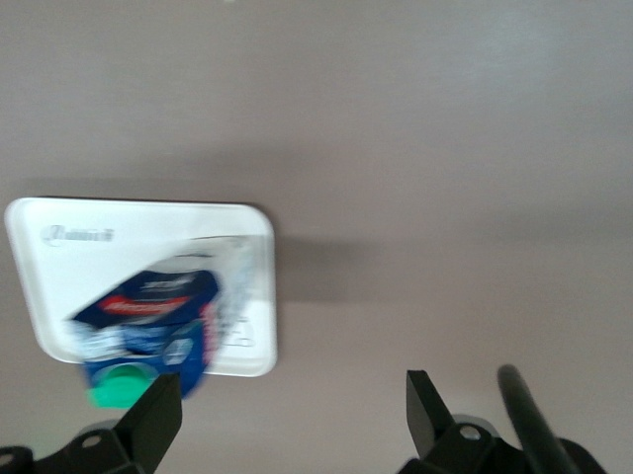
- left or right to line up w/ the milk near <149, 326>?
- To center on the milk near <149, 326>, the arm must translate left.
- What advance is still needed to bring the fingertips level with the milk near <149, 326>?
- The approach-axis offset between the TCP and the milk near <149, 326> is 3.1 inches.
